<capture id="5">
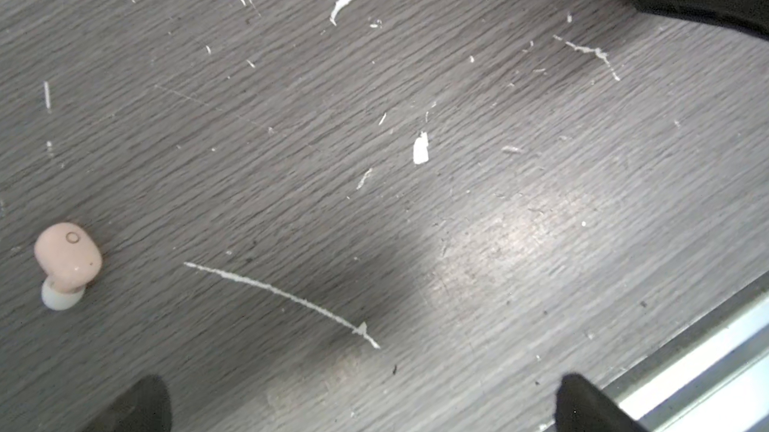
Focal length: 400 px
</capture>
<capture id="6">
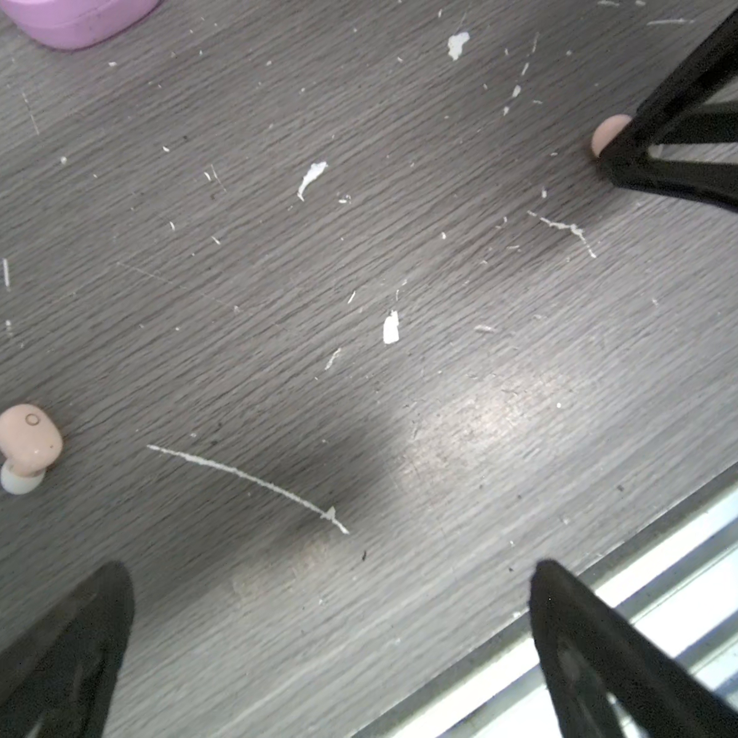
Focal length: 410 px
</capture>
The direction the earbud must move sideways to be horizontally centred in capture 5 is right.
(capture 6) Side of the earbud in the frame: left.
